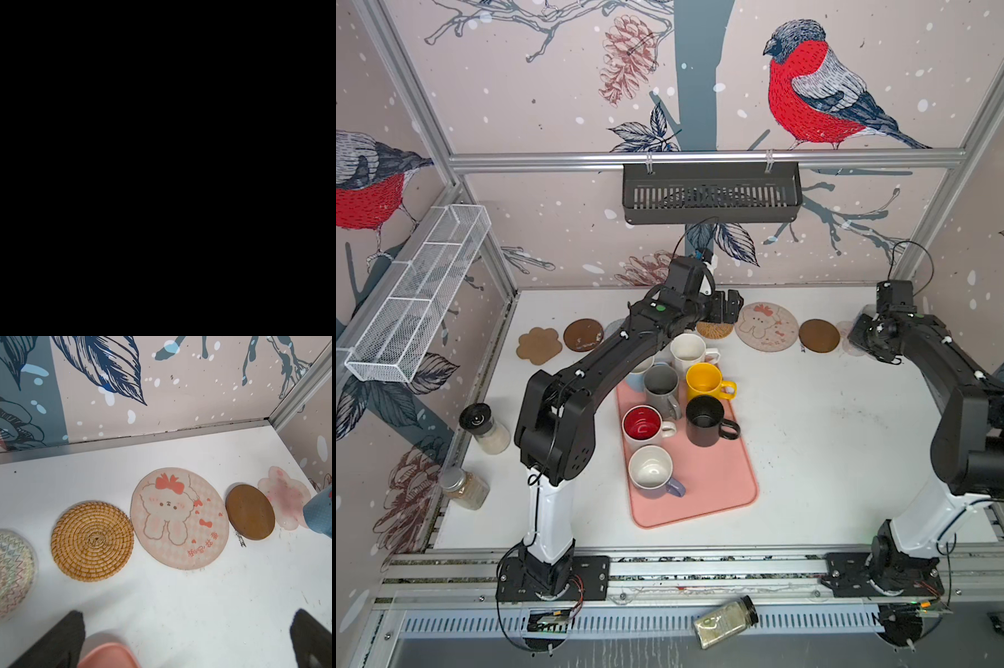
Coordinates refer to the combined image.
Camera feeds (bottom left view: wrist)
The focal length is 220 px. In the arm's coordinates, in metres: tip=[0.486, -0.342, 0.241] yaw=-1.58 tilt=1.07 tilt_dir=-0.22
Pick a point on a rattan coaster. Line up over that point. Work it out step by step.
Rattan coaster: pixel (93, 541)
Going straight down, the gripper lands at: (120, 637)
Offset right in the picture ~ -0.053 m
Offset up in the picture ~ 0.108 m
Picture right, in the arm's axes = (cos(yaw), sin(yaw)) = (cos(-1.58), sin(-1.58)) = (-0.009, -1.000)
Picture up, in the arm's axes = (-sin(yaw), cos(yaw)) = (1.000, -0.009)
Move = offset right * picture right + offset up * picture up = -0.053 * (-0.009, -1.000) + 0.108 * (1.000, -0.009) = (0.108, 0.052) m
New position = tip + move = (0.486, -0.342) + (0.108, 0.052) = (0.594, -0.290) m
Length of the move = sqrt(0.108**2 + 0.052**2) = 0.120 m
Lined up to begin with (within 0.02 m)? 0.120 >= 0.02, so no
